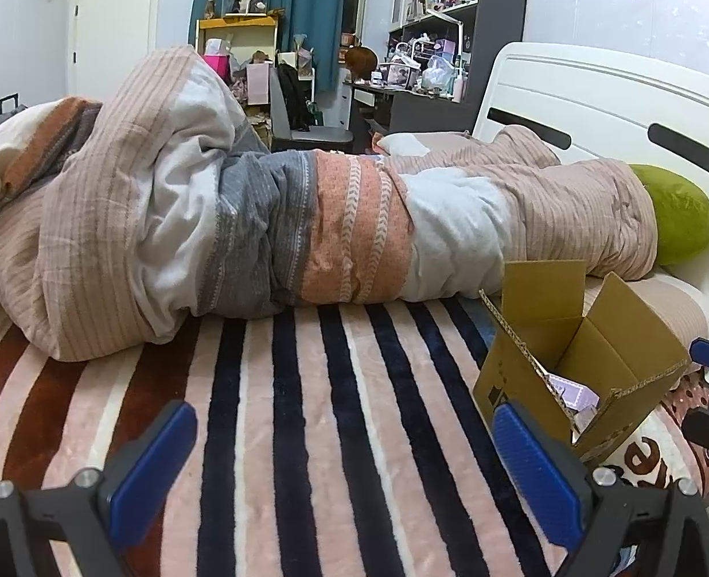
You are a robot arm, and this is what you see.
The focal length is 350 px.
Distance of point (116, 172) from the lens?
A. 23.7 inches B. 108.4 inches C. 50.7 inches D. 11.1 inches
D
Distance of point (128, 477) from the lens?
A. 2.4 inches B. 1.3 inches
A
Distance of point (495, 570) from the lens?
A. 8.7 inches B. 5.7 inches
A
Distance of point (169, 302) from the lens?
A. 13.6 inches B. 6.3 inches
A
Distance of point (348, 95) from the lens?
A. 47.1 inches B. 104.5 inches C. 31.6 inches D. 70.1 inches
B
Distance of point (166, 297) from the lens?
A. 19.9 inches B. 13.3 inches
B
